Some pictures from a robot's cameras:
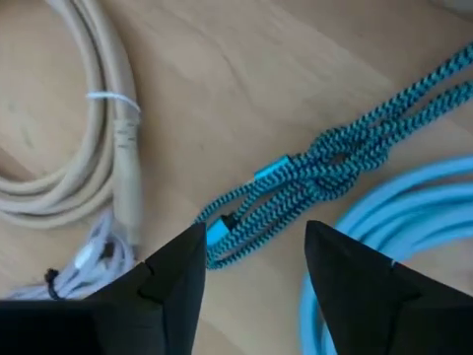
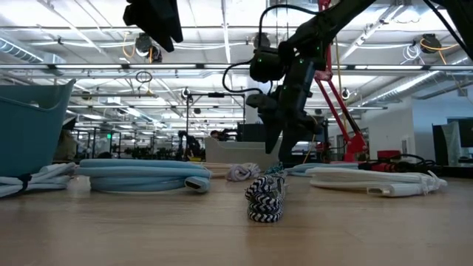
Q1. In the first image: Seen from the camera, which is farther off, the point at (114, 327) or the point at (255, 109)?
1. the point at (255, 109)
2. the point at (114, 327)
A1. 1

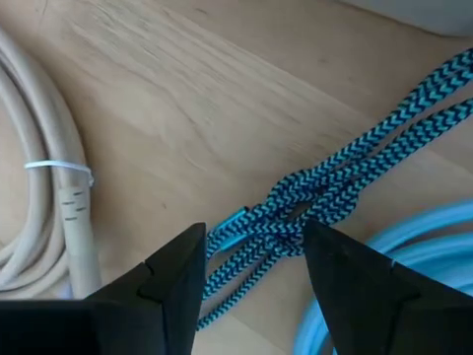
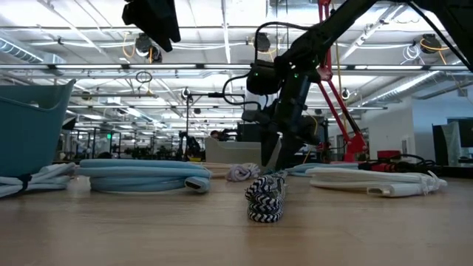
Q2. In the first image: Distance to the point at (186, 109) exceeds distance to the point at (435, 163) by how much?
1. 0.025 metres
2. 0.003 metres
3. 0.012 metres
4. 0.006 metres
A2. 1

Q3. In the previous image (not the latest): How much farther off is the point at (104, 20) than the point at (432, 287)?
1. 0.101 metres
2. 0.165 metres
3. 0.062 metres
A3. 3

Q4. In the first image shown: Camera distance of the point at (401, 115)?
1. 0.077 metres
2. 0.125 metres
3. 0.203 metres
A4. 2

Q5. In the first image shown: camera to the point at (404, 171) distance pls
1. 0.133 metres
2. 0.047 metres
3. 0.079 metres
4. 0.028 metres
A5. 1

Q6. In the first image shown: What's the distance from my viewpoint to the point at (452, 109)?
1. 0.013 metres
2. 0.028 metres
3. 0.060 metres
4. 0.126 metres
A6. 4

